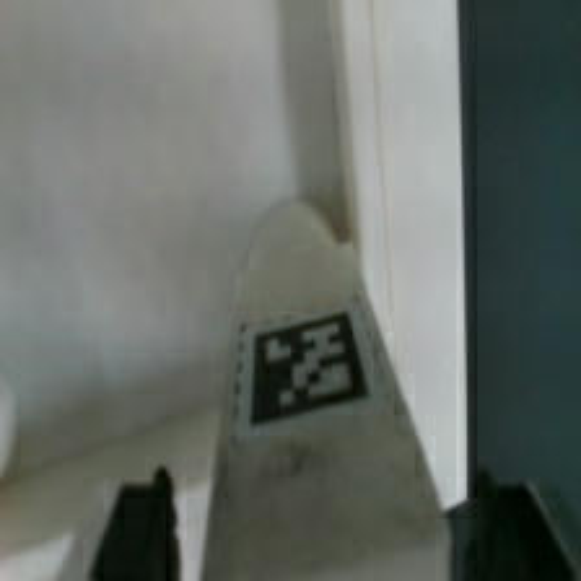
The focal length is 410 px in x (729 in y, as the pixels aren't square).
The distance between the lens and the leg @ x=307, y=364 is 0.080 m.
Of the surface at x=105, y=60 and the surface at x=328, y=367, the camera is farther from the surface at x=105, y=60.
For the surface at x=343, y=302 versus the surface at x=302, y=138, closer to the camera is the surface at x=343, y=302.
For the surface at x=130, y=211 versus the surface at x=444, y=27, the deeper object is the surface at x=130, y=211.
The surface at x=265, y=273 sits 0.108 m from the camera.
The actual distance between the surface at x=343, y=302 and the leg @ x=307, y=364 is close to 0.016 m.
